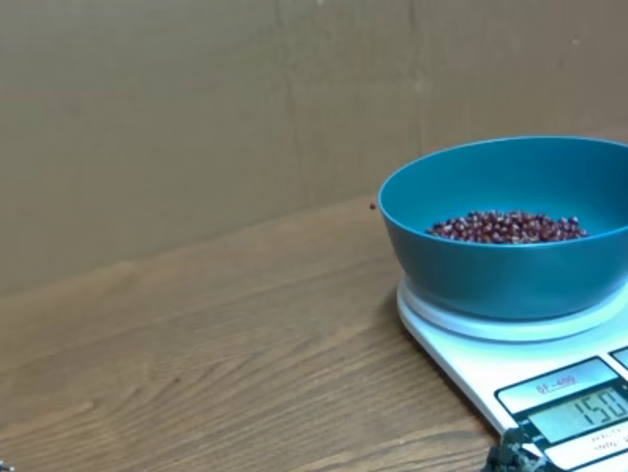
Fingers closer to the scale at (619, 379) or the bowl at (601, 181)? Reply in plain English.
The jaws are nearer to one of the bowl and the scale, namely the scale.
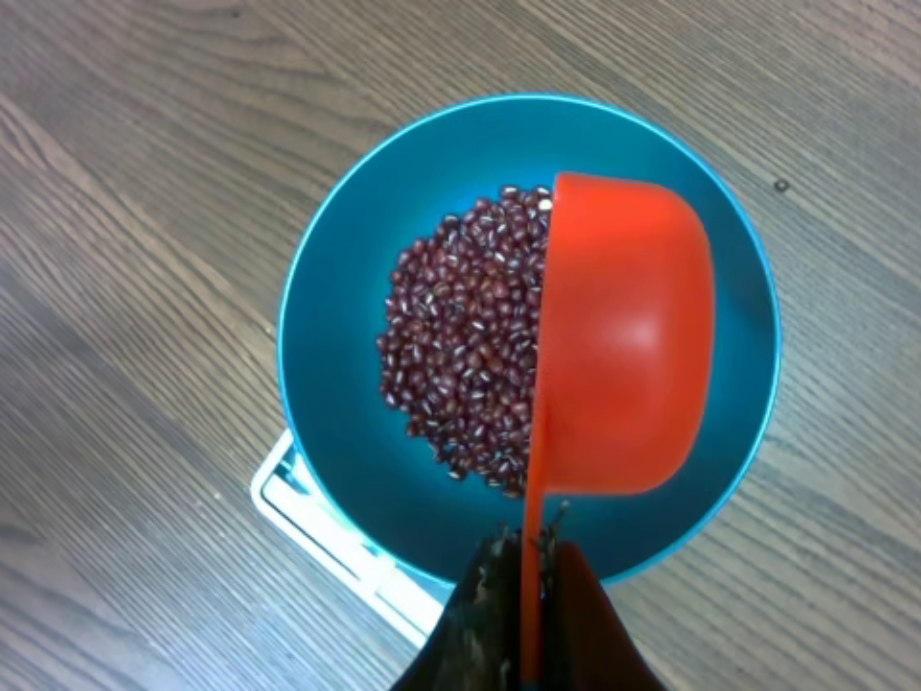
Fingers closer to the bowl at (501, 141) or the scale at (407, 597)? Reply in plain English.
The jaws are nearer to one of the scale and the bowl, namely the bowl.
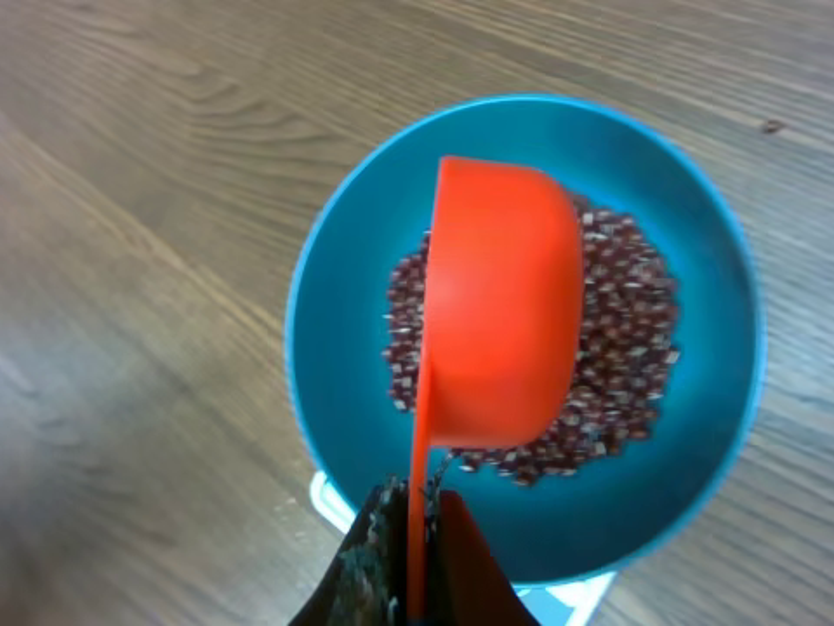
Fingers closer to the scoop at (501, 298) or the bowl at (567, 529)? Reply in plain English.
The jaws are nearer to one of the bowl and the scoop, namely the scoop.
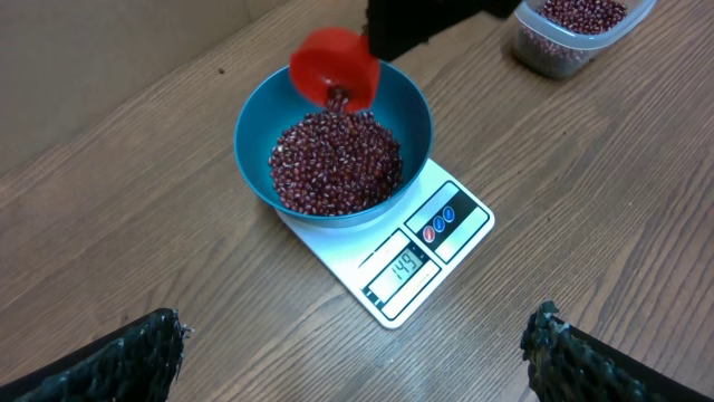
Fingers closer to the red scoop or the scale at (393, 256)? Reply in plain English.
The jaws are nearer to one of the scale at (393, 256) and the red scoop, namely the red scoop.
